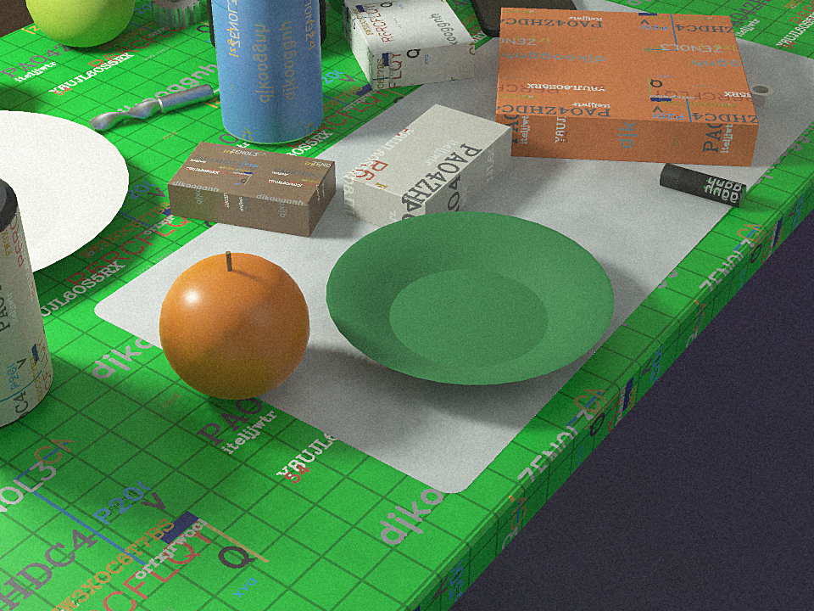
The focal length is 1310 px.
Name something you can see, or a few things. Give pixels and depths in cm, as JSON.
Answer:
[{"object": "battery", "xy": [703, 185], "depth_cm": 78.3}, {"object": "box", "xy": [407, 42], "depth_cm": 89.4}]

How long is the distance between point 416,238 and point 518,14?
0.27 meters

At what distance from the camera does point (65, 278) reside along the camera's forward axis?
0.72 meters

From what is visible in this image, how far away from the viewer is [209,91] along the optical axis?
0.88 metres

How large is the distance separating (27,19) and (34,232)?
554mm

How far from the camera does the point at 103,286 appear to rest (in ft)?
2.36

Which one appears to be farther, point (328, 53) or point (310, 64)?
point (328, 53)

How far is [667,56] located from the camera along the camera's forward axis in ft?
2.86

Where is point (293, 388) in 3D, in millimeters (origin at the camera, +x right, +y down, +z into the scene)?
(-56, 41, 653)

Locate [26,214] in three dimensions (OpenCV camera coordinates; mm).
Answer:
(-223, -54, 768)

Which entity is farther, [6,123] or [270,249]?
[6,123]

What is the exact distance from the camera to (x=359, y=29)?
0.91 meters

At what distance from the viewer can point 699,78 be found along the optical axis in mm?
848

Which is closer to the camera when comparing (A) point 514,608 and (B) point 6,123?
(B) point 6,123

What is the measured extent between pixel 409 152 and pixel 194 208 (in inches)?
5.16

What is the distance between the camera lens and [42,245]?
0.74m

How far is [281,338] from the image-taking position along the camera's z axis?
2.009 feet

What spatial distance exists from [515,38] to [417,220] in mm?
218
